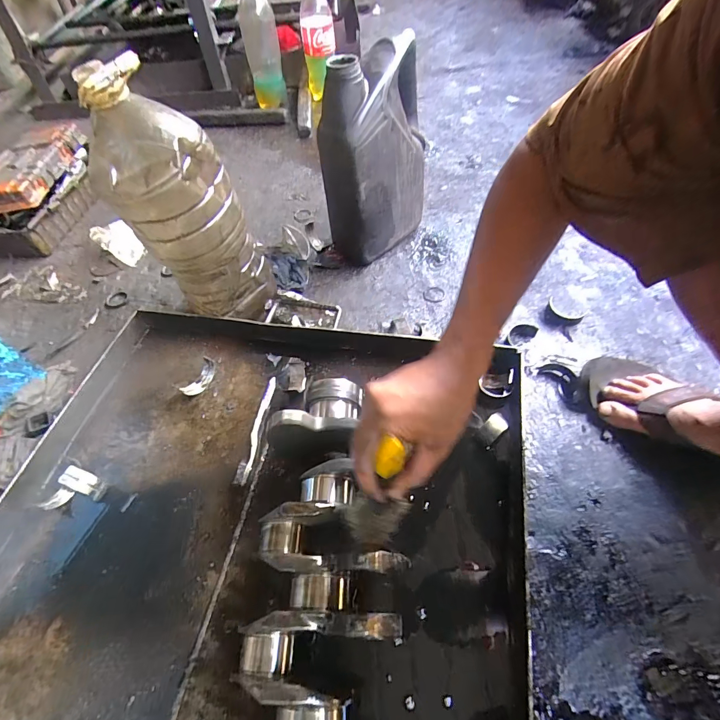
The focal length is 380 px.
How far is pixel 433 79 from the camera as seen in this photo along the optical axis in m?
1.28

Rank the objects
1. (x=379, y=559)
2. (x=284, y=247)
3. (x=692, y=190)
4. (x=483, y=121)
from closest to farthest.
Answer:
(x=692, y=190) → (x=379, y=559) → (x=284, y=247) → (x=483, y=121)

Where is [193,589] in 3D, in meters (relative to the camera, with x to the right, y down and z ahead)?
(-0.209, 0.289, 0.478)

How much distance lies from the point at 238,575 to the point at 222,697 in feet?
0.38

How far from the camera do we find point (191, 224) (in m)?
0.53

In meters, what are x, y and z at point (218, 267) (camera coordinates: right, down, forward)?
(-0.223, -0.145, 0.601)

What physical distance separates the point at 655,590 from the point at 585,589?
0.08 m

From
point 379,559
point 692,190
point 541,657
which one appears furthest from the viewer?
point 541,657

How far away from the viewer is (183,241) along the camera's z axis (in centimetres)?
54.2

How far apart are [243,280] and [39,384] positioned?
1.272 feet

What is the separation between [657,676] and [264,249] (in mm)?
855

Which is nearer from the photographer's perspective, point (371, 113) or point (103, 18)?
point (371, 113)

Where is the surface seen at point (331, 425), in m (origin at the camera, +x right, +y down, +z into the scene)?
(-0.035, 0.081, 0.470)

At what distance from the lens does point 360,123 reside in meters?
0.59

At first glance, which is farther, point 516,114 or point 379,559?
point 516,114

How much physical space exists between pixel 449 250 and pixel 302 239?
0.32 meters

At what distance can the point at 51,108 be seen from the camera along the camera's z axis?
4.645 feet

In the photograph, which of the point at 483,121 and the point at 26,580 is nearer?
the point at 26,580

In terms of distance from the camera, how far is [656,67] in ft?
0.75

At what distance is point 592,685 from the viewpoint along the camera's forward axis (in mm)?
406

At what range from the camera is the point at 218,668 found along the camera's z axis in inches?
16.85

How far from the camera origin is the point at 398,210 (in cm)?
78.1

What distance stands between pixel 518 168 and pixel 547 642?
500 mm
